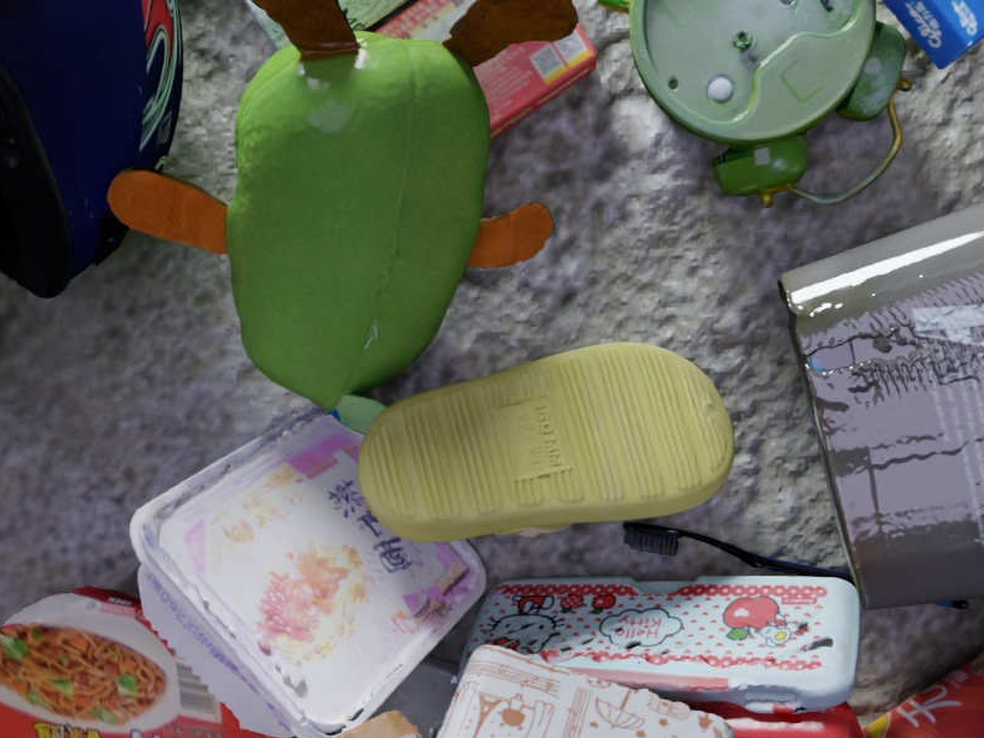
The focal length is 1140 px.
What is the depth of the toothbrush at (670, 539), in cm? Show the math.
Opposite edges: (624, 541), (967, 602)
Physical size across the view: about 18.7 cm
Size in pixels = sqrt((967 - 624)^2 + (602 - 541)^2) = 348 px
Depth = focal length * physical size / size in pixels = 1140 * 18.7 / 348 = 61.3 cm
